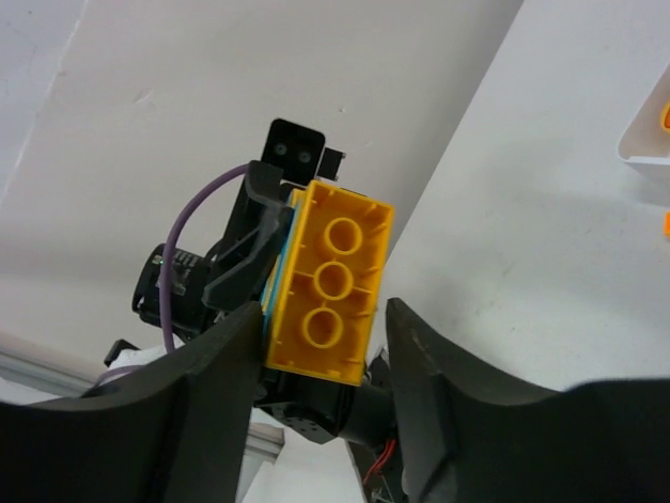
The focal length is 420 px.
Operator: I need to know: is the spot at pixel (11, 276) nearer the camera than the spot at pixel (494, 271) is? Write 1 for yes and 0 for no.
Robot: 0
Operator: Of the spot at pixel (441, 114) and the spot at pixel (503, 172), which one is farther from the camera?
Robot: spot at pixel (441, 114)
Operator: how much further back is the spot at pixel (448, 136) compared to the spot at pixel (489, 482)
Give it in mm. Just the number.
Robot: 673
Operator: Check: the spot at pixel (461, 298) nearer than 650mm to camera? Write 1 for yes and 0 for no.
Robot: 1
Operator: What is the Euclidean distance between the spot at pixel (494, 271) and the spot at pixel (11, 276) (mm)? Just the number.
Robot: 686
Operator: Distance between the spot at pixel (489, 482) and the spot at pixel (461, 298) please
Give it in mm. Just the number.
Robot: 417
Operator: distance the spot at pixel (448, 136) and the spot at pixel (503, 172)
Give it in mm. Just the number.
Robot: 268
